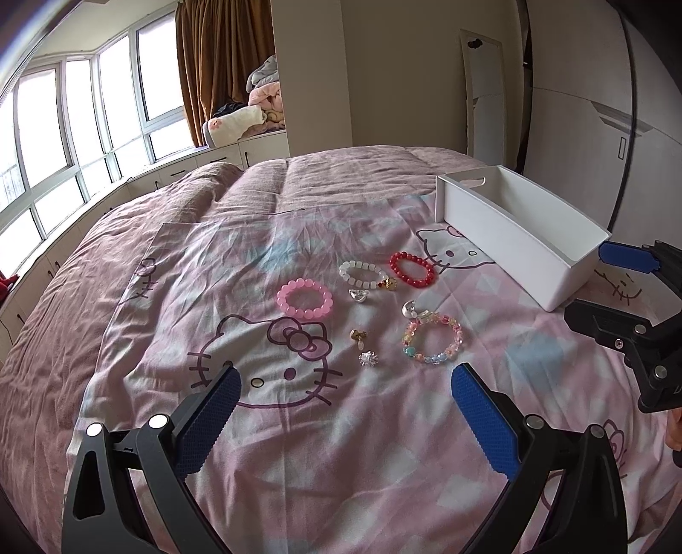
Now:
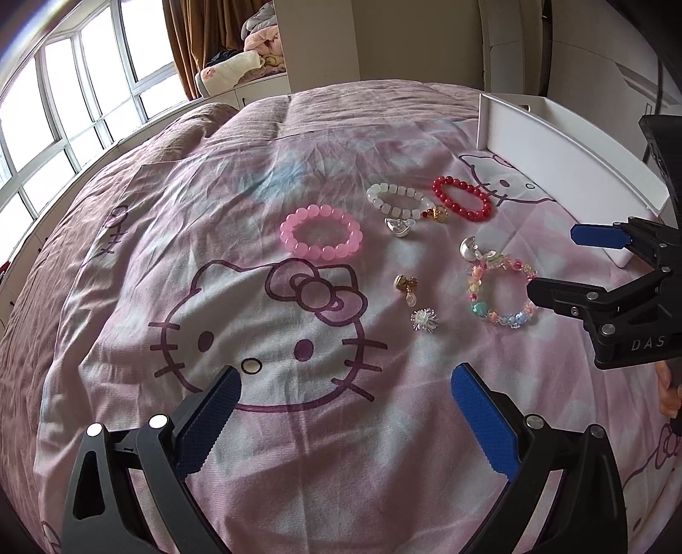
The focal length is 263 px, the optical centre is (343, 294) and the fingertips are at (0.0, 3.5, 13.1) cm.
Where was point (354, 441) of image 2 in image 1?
[317, 427]
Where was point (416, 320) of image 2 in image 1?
[362, 358]
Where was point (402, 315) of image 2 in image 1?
[354, 355]
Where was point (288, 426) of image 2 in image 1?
[278, 416]
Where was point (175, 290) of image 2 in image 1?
[205, 332]
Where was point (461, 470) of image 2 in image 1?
[388, 453]
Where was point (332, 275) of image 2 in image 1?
[310, 329]
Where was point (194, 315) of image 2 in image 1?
[220, 350]
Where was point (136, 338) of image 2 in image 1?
[177, 361]
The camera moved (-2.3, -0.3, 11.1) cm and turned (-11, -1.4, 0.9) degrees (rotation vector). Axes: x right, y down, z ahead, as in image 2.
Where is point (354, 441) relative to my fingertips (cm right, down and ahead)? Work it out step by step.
Match in image 1: (317, 427)
Lens distortion: large, but it has little effect on this depth
With the camera's turn undone = (317, 427) rotated by (11, 1.4, -0.9) degrees = (327, 369)
Parallax in y = 369 - 441 = -72 px
Pixels from centre = 369 - 294 = 75 px
Depth = (focal length * move down - pixels from centre * move ahead) / parallax = (263 * (-0.3) - 75 * 11.1) / (-72) = (-78.9 - 832.5) / (-72) = -911.4 / (-72) = 12.7 cm
Right of the camera ≈ 0.5 cm
Down from the camera ≈ 8.0 cm
Offset = (right, down, depth) - fingertips = (0.5, 8.0, 12.7) - (0.0, 3.5, 13.1) = (0.5, 4.5, -0.4) cm
Between the fingers? no
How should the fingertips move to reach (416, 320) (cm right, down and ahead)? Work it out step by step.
Match in image 1: (362, 358)
Lens distortion: small
With the camera's turn undone = (362, 358) rotated by (11, 1.4, -0.9) degrees = (368, 306)
Parallax in x = 368 - 416 = -48 px
Pixels from centre = 368 - 343 = 25 px
Depth = (focal length * move right - pixels from centre * move ahead) / parallax = (263 * (-2.3) - 25 * 11.1) / (-48) = (-604.9 - 277.5) / (-48) = -882.4 / (-48) = 18.4 cm
Right of the camera ≈ 5.3 cm
Down from the camera ≈ 1.9 cm
Offset = (right, down, depth) - fingertips = (5.3, 1.9, 18.4) - (0.0, 3.5, 13.1) = (5.3, -1.6, 5.3) cm
Between the fingers? no
